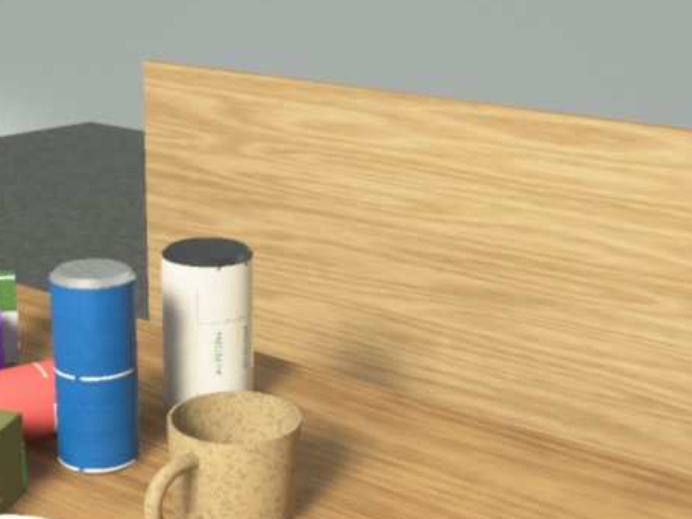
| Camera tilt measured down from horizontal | 16 deg |
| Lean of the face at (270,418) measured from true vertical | 2 deg |
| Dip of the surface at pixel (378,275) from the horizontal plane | 90 deg |
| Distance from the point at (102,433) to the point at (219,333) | 12.0 centimeters |
